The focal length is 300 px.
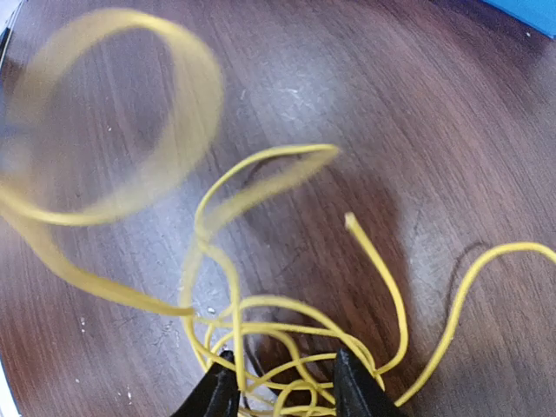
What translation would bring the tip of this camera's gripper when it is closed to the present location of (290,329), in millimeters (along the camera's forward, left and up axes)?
(9, -1, 10)

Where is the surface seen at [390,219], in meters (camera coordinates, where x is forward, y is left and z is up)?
(0.098, -0.038, -0.004)

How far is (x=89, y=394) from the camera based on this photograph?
12.5cm

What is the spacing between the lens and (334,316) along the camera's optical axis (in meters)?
0.10

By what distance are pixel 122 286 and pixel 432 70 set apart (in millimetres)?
170

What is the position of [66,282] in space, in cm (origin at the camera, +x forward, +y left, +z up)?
(14.0, 12.9, -4.6)

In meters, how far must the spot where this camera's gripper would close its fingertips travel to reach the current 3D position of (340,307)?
0.03

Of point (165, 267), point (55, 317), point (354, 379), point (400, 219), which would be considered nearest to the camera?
point (354, 379)

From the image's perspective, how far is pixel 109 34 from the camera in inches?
6.65

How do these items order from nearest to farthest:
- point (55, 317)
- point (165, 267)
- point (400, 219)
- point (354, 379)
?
point (354, 379) < point (400, 219) < point (165, 267) < point (55, 317)

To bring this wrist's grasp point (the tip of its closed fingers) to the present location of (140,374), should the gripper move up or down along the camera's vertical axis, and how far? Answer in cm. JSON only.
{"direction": "down", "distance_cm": 2.8}

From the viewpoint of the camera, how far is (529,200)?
8.3 centimetres

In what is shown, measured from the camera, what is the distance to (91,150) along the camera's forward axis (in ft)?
0.49

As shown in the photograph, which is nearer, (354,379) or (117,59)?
(354,379)

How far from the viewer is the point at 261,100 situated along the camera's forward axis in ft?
0.39

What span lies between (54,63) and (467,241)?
0.33 meters

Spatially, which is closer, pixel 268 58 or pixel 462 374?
pixel 462 374

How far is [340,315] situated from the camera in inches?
3.83

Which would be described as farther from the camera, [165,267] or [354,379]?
[165,267]

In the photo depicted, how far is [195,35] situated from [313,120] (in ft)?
0.29

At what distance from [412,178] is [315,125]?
0.04 m

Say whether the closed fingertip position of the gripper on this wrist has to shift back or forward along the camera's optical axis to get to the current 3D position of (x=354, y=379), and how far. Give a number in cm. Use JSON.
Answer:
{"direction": "back", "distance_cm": 2.3}

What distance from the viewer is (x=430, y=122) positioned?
99 mm

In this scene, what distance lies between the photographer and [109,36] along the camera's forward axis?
0.551ft

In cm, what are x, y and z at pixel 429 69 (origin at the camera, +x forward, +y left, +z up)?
(10.1, -6.0, 5.6)

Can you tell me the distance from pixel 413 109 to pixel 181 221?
0.10 meters
